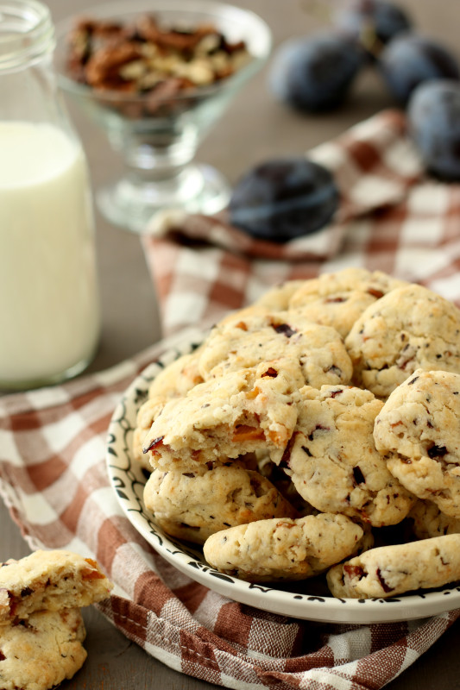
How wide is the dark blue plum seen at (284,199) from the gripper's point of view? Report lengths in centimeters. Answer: 3.4 cm
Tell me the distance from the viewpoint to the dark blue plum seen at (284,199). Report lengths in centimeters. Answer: 52.8 cm
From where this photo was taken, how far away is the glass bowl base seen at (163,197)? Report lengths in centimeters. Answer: 57.4 cm
